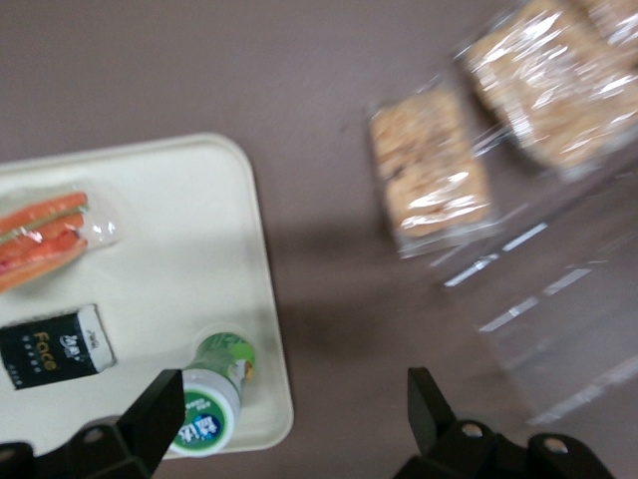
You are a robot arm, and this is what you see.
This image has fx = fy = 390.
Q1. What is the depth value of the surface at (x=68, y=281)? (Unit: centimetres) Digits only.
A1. 32.2

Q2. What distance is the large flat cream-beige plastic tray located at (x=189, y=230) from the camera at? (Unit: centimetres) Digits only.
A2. 31.2

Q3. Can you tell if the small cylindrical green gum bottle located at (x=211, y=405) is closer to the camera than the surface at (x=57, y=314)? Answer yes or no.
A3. Yes

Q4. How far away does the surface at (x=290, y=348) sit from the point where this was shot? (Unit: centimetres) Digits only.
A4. 33.0

